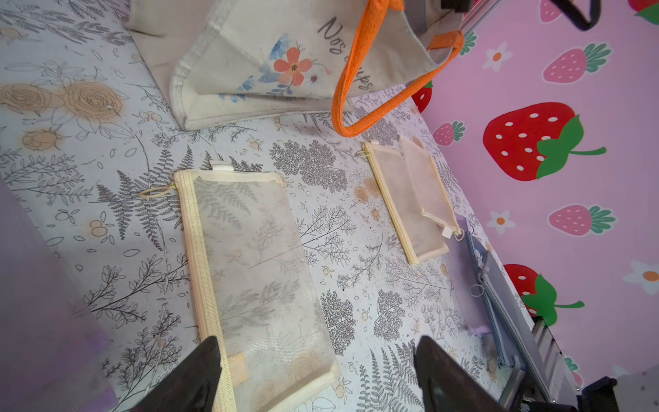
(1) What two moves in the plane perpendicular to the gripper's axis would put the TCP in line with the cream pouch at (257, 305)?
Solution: 62 mm to the left / 87 mm down
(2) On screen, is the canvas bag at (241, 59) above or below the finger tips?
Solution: above
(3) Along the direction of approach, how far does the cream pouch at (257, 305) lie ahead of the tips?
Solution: 100 mm
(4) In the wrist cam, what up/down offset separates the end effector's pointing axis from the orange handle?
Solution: 136 mm up
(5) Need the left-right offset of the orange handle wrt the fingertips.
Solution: 148 mm to the right
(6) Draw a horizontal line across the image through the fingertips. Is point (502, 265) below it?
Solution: no
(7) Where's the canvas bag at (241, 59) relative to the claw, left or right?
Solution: left
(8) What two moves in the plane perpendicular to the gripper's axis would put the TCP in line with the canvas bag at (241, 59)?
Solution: 78 mm to the left / 113 mm up
